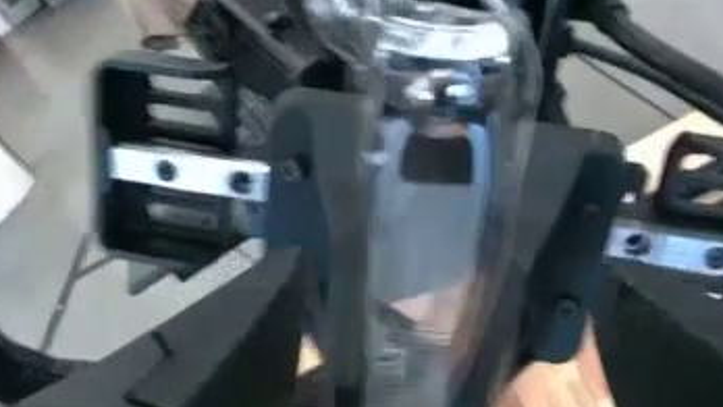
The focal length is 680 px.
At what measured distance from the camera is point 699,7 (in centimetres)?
239.4

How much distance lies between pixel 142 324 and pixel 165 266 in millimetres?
2627

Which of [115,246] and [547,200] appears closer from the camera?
[547,200]

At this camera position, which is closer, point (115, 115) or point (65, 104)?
point (115, 115)

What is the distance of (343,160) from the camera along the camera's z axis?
0.480 feet

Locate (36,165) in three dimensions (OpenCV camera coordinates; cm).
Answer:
(-224.0, -27.1, 470.0)

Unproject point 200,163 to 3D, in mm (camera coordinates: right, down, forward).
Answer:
(-42, -11, 177)

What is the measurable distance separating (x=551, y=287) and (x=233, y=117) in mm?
95

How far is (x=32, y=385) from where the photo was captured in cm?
62.4

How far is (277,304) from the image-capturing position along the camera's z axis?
0.087 m

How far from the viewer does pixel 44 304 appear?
10.305ft

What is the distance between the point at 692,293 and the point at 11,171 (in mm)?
4683

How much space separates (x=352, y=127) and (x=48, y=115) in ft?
18.151

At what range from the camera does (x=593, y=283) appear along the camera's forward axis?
0.161m

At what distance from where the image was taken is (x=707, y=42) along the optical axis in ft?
7.306

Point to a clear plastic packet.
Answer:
(416, 96)

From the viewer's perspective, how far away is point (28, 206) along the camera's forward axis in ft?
13.813

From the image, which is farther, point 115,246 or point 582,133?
point 115,246
